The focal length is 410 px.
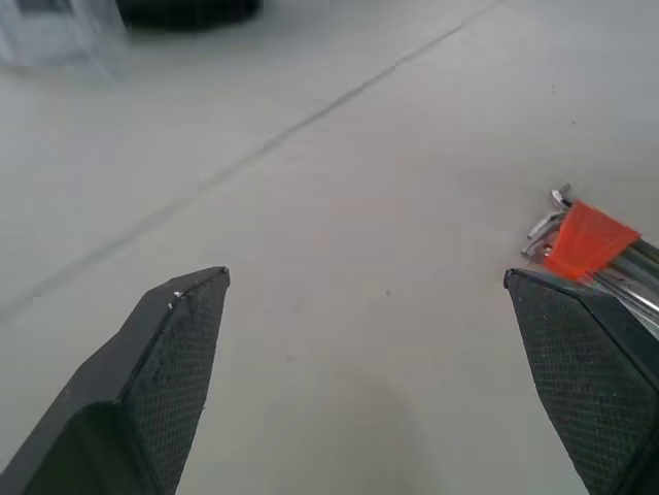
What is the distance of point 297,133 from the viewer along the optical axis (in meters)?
0.24

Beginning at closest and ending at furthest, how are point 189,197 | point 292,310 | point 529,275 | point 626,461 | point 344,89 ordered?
point 626,461, point 529,275, point 292,310, point 189,197, point 344,89

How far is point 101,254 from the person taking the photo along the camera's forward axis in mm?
173

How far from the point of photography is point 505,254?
0.590ft

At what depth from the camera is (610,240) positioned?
0.562 ft

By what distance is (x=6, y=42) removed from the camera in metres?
0.29

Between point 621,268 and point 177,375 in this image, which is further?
point 621,268

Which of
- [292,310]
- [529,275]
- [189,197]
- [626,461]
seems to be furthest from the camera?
[189,197]

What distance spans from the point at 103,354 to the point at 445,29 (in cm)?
41.4

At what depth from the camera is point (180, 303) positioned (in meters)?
0.07

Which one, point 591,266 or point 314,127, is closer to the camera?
point 591,266

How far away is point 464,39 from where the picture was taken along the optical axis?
0.36 metres

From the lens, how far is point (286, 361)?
12.6 cm

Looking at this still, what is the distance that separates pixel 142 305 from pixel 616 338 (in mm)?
80

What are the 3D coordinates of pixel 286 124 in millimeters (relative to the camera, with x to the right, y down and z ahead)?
(-27, -77, 248)

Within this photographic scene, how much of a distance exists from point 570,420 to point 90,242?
18.5 cm

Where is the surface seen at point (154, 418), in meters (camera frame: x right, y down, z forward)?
(-0.027, 0.026, 0.062)

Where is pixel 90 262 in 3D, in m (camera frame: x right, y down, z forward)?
(-0.101, 0.005, 0.170)

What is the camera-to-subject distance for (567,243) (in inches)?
6.70

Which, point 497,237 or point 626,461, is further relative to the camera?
point 497,237

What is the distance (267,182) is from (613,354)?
0.17 metres

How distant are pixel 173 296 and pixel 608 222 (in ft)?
0.61
